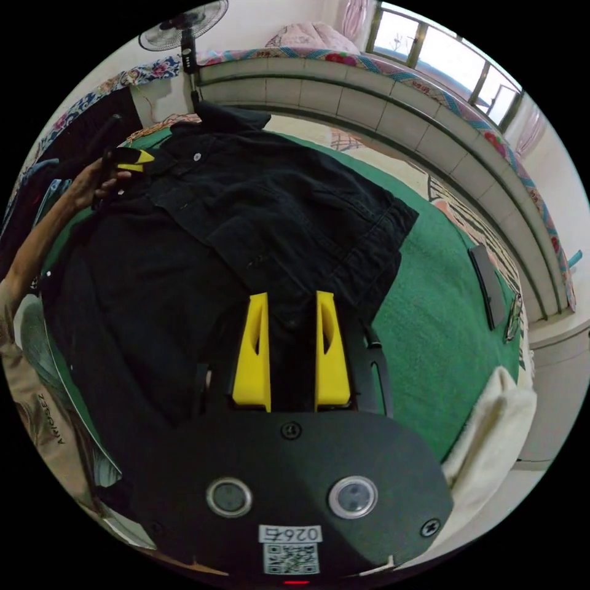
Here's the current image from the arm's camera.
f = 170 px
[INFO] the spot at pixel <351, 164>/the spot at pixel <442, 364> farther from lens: the spot at pixel <351, 164>
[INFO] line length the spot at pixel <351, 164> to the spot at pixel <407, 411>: 456 millimeters
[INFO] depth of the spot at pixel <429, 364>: 190 millimeters
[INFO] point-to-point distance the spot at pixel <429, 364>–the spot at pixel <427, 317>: 69 millimeters
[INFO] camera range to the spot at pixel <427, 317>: 211 millimeters
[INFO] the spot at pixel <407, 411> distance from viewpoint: 169 millimeters
